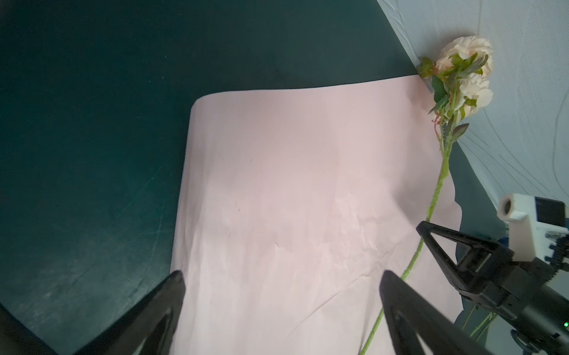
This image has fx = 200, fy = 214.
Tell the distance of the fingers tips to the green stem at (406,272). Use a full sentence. The gap from the gripper tips to the green stem at (406,272) is around 348mm.
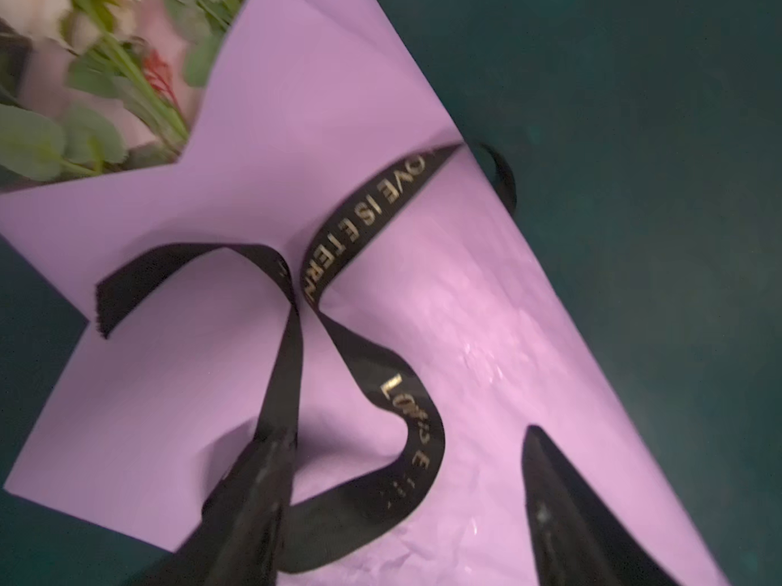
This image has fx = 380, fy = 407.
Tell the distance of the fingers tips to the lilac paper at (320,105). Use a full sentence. The gap from the gripper tips to the lilac paper at (320,105) is around 169mm.
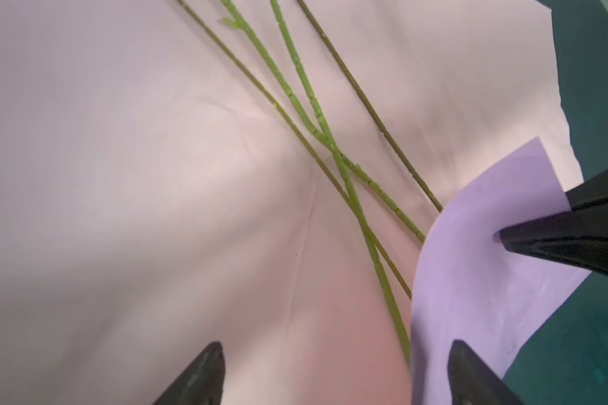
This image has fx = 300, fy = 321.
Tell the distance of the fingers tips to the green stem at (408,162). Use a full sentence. The gap from the gripper tips to the green stem at (408,162) is around 160mm.
